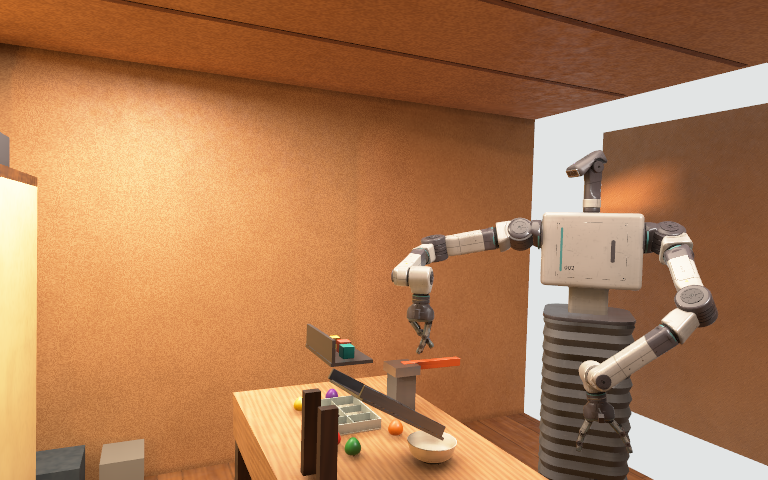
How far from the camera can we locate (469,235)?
201.3 centimetres

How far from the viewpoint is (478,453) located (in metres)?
1.363

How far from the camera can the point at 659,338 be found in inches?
60.36

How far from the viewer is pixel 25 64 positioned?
256.1 cm

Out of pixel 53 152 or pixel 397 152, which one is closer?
pixel 53 152

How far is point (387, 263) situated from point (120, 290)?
1.617 metres

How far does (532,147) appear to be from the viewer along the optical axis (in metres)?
3.963

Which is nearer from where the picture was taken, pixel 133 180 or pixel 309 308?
pixel 133 180

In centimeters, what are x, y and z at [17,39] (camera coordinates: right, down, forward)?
(-176.4, -96.5, 246.0)

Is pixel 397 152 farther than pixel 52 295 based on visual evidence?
Yes

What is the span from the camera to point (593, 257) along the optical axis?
1.868 metres

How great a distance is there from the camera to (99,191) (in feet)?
8.933

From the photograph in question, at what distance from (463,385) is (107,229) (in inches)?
101.57

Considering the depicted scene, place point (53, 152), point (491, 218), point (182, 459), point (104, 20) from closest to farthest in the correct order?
point (104, 20), point (53, 152), point (182, 459), point (491, 218)

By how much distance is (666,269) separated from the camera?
3.871 metres

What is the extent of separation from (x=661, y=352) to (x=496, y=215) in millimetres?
2369

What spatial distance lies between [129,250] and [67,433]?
1.012 meters

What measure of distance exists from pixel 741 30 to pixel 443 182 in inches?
75.16

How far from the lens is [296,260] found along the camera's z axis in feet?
10.495

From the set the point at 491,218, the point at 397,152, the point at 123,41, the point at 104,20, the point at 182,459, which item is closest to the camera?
the point at 104,20

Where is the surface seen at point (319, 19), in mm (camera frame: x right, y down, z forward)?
(-267, -911, 2112)

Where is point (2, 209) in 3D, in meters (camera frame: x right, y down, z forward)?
(-1.229, -0.098, 1.646)

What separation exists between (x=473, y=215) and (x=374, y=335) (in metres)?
1.137
